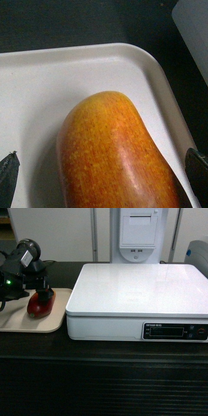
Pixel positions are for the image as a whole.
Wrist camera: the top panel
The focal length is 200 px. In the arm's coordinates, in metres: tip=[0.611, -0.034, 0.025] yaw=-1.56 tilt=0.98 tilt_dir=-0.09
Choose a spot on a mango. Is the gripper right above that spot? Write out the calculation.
Mango: at (123, 166)
Spot straight below the gripper: (100, 160)
Offset right in the image ≈ 0.006 m
Offset up in the image ≈ -0.006 m
Image right, in the arm's axes = (cos(yaw), sin(yaw)) = (cos(-1.56), sin(-1.56)) = (0.011, -1.000)
Image up, in the arm's axes = (-sin(yaw), cos(yaw)) = (1.000, 0.011)
Move = offset right × image right + offset up × image up = 0.006 × (0.011, -1.000) + (-0.006) × (1.000, 0.011) = (-0.006, -0.006) m
New position = tip + move = (0.611, -0.034) + (-0.006, -0.006) = (0.605, -0.040) m
Distance to move = √((-0.006)² + (-0.006)²) = 0.008 m
Lined up (within 0.02 m)? 0.008 < 0.02, so yes
